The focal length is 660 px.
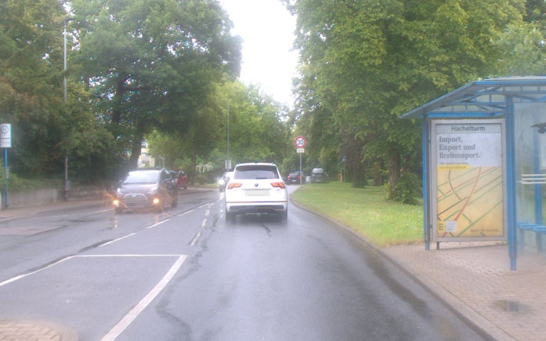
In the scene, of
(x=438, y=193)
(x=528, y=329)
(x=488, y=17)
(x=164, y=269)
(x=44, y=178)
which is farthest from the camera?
(x=44, y=178)

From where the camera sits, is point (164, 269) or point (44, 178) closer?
point (164, 269)

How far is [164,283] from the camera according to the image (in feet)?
28.5

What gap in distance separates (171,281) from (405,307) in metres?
3.27

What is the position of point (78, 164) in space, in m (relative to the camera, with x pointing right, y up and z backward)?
(-10.29, 0.31, -35.64)

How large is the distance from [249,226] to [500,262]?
9.04 metres

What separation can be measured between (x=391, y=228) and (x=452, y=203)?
2622mm

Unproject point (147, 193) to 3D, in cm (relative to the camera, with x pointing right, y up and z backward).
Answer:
(-468, -82, -2501)

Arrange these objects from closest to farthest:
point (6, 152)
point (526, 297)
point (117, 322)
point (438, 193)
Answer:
point (117, 322)
point (526, 297)
point (438, 193)
point (6, 152)

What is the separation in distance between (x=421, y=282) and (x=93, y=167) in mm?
32112

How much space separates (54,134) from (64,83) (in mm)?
2968

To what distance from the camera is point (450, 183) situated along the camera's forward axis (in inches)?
443

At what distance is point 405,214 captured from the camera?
17.5 meters

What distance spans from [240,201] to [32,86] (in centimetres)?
1503

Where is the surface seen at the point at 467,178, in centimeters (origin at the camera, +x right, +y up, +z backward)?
(333, -14, -1124)

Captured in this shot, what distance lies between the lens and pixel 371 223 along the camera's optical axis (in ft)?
50.3

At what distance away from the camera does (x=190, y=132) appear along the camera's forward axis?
2211 inches

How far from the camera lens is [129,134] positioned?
4474cm

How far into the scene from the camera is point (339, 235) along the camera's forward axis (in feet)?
48.3

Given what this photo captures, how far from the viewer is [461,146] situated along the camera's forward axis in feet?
36.9

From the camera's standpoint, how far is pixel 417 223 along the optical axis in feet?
49.2

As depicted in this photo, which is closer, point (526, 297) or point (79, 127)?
point (526, 297)

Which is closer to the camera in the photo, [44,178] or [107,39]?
[44,178]
